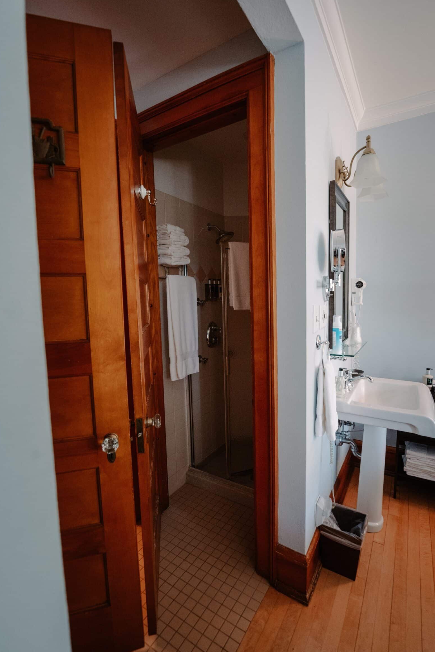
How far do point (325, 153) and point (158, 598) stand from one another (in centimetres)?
228

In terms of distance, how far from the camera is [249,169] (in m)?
1.35

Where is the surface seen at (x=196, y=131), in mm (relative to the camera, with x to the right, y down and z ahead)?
(-110, -1036, 1622)

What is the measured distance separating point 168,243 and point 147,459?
131 cm

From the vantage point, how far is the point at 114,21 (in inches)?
53.2

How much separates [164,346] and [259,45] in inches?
65.8

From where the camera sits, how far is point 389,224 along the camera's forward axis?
229 centimetres

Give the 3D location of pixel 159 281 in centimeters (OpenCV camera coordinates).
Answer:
(-39, -30, 204)

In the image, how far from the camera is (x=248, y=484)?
7.49ft

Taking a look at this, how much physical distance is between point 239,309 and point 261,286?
0.99 metres

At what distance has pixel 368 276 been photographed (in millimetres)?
2382

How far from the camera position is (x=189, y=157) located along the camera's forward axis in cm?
232

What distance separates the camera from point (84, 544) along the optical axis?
3.55 feet

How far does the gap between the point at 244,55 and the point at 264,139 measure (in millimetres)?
406

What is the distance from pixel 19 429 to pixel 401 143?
2.84 meters

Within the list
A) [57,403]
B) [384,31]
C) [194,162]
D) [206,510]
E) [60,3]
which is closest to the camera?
[57,403]

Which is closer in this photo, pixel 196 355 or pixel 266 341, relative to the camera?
pixel 266 341

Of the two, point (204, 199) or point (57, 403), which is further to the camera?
point (204, 199)

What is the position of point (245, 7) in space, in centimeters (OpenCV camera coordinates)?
(10, -109, 104)

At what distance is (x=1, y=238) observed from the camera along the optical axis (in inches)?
9.7

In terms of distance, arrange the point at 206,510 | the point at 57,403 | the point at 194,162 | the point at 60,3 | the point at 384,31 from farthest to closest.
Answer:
the point at 194,162, the point at 206,510, the point at 384,31, the point at 60,3, the point at 57,403

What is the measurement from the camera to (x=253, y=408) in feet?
4.62

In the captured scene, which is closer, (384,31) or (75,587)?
(75,587)
